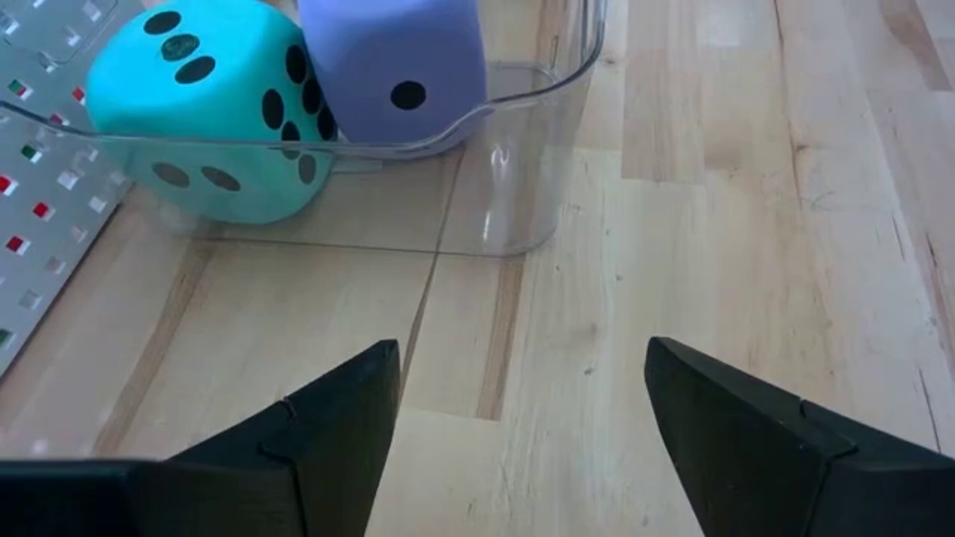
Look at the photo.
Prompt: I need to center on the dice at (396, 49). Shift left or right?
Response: left

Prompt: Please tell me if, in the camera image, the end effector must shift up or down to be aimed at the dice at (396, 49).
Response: up

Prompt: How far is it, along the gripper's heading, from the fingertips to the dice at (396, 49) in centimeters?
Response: 14.0 centimetres

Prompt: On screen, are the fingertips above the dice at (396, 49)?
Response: no

